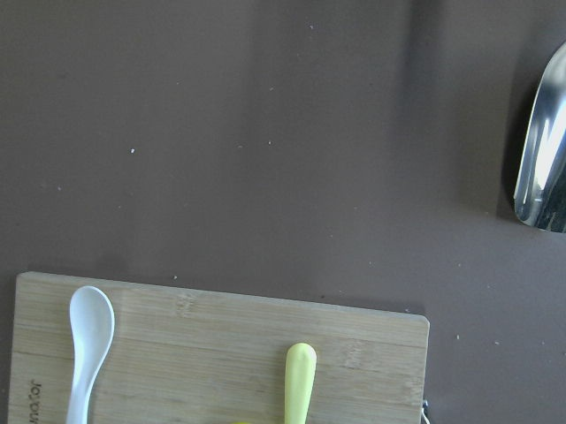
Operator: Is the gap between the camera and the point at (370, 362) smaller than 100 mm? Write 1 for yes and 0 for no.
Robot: 0
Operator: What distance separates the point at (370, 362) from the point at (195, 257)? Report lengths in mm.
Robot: Around 159 mm.
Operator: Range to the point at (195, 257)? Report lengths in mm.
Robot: Around 334 mm.
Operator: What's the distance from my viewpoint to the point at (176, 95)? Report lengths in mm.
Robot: Around 333 mm.
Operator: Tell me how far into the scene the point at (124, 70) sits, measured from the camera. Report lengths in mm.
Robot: Around 337 mm.
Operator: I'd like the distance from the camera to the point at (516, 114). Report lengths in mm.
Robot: Around 307 mm.
